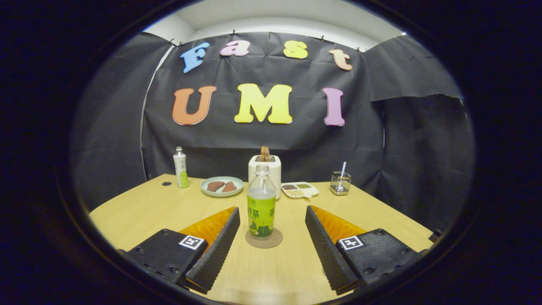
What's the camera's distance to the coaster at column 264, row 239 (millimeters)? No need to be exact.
Looks like 265 millimeters.
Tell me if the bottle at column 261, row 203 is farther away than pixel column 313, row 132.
No.
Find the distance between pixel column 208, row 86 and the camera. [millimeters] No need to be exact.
679 millimeters from the camera.
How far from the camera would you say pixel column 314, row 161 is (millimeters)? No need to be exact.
Around 811 millimeters.
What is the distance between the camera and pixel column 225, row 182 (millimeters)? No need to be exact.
Pixel column 225, row 182 sits about 610 millimeters away.
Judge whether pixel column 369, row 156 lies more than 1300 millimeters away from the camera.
No.
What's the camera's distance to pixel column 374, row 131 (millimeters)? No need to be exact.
Roughly 799 millimeters.
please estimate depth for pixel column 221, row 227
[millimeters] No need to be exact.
Pixel column 221, row 227 sits about 98 millimeters away.
